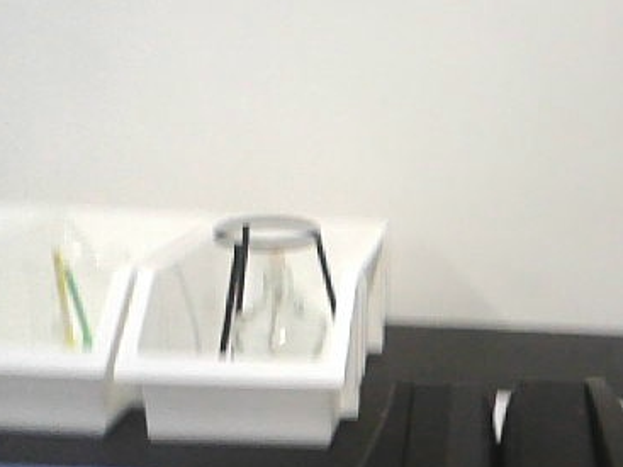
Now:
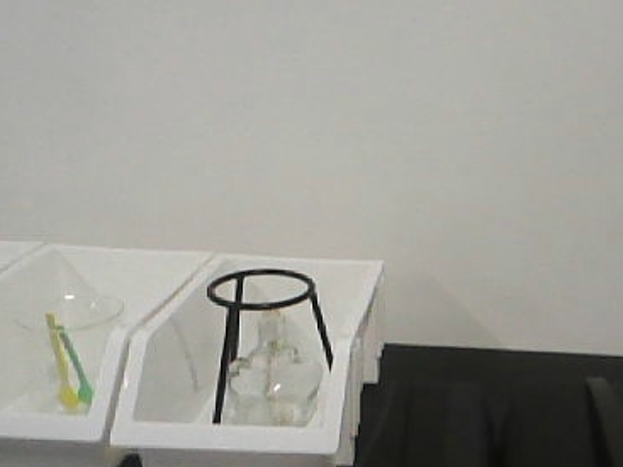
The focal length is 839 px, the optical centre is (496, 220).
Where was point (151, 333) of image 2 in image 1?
[156, 272]
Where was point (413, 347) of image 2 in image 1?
[417, 324]
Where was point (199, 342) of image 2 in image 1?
[202, 297]
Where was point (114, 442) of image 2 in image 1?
[117, 376]
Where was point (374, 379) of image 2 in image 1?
[378, 347]
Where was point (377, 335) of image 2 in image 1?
[382, 301]
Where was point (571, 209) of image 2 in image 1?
[574, 176]
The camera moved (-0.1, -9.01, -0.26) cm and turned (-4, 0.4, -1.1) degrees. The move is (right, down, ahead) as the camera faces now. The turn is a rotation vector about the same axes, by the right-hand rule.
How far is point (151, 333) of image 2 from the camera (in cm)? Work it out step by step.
In image 1: (156, 272)
Lens distortion: small
With the camera's turn undone = (156, 272) rotated by (4, -0.4, 1.1) degrees = (149, 207)
Disparity in y = 207 - 333 = -126 px
Pixels from centre = 207 - 220 = -13 px
Depth = (focal length * move down - pixels from centre * move ahead) / disparity = (839 * (-9.01) - (-13) * (-0.26)) / (-126) = (-7559.39 - 3.38) / (-126) = -7562.77 / (-126) = 60.0 cm
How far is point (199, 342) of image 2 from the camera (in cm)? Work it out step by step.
In image 1: (202, 297)
Lens distortion: small
With the camera's turn undone = (202, 297) rotated by (4, -0.4, 1.1) degrees = (196, 233)
Disparity in y = 233 - 342 = -109 px
Pixels from centre = 233 - 220 = 13 px
Depth = (focal length * move down - pixels from centre * move ahead) / disparity = (839 * (-9.01) - 13 * (-0.26)) / (-109) = (-7559.39 - (-3.38)) / (-109) = -7556.01 / (-109) = 69.3 cm
